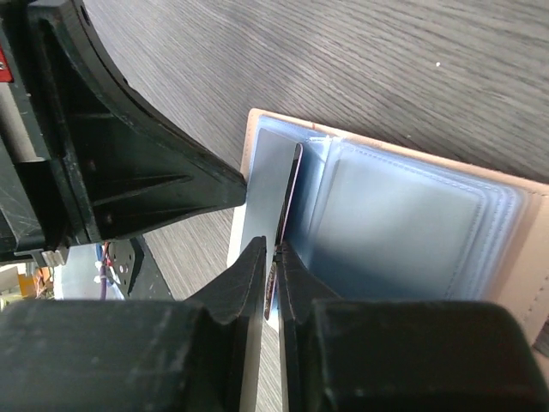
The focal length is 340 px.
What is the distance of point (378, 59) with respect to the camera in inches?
5.17

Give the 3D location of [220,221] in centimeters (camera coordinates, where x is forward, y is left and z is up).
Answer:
(22.9, 3.7, -1.0)

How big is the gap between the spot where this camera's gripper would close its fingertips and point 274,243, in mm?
12

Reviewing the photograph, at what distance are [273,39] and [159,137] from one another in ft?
0.268

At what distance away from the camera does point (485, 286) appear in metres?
0.094

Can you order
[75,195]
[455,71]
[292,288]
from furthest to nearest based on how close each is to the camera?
[75,195], [455,71], [292,288]

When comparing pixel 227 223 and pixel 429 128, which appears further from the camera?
pixel 227 223

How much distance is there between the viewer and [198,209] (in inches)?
7.12

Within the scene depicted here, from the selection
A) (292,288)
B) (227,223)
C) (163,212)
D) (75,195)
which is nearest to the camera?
(292,288)

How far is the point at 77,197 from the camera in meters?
0.141

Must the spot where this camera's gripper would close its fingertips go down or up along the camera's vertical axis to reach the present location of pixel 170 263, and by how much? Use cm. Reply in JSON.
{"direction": "down", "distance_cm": 3.4}

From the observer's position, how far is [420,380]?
0.030 meters

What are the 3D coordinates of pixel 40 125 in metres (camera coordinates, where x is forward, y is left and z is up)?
(0.115, 0.081, 0.028)

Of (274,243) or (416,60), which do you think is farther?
(274,243)

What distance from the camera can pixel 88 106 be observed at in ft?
0.422

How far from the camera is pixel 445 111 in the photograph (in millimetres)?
114

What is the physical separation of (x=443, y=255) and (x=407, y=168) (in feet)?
0.096

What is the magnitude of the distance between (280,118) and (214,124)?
71mm

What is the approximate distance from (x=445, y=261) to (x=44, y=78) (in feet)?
0.467

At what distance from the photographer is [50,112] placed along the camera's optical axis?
0.119m

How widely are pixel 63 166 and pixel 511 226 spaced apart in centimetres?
15.4

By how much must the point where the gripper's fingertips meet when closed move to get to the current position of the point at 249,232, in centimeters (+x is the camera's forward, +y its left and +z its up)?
(3.6, 1.2, 0.3)

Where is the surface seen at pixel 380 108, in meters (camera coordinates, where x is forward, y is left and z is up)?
(0.133, -0.041, 0.038)

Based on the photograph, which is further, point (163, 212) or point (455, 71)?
point (163, 212)

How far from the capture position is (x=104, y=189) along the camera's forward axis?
0.495 ft

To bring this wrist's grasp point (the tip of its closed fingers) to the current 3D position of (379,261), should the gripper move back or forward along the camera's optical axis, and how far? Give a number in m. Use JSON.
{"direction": "back", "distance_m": 0.033}

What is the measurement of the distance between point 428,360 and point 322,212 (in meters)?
0.108
